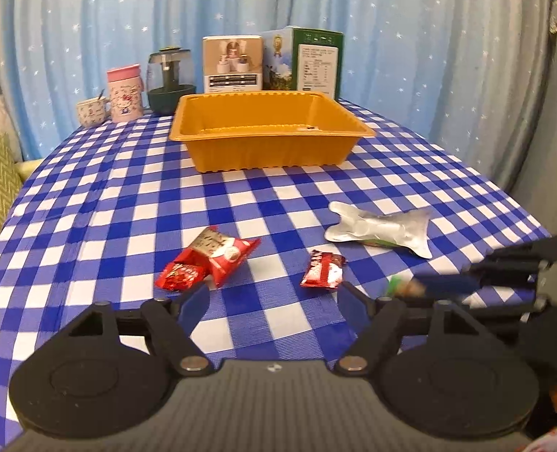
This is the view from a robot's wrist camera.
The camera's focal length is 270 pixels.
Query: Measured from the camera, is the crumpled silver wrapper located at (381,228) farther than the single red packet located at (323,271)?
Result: Yes.
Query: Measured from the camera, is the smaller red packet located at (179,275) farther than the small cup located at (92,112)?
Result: No.
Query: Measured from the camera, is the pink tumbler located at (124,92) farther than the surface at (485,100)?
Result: No.
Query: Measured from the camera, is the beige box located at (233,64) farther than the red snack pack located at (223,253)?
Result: Yes.
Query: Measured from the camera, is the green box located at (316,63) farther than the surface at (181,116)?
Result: Yes.
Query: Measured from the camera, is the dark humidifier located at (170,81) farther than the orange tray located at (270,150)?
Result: Yes.
